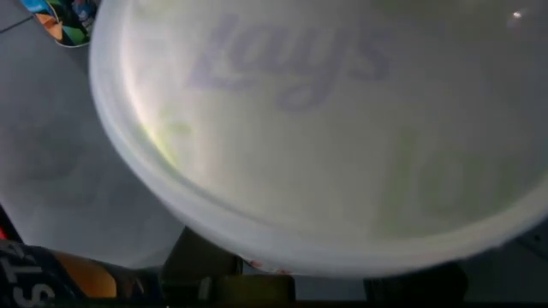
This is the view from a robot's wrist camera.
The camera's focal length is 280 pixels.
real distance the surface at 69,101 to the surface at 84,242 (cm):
17
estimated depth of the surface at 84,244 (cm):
23
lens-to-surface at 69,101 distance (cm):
31
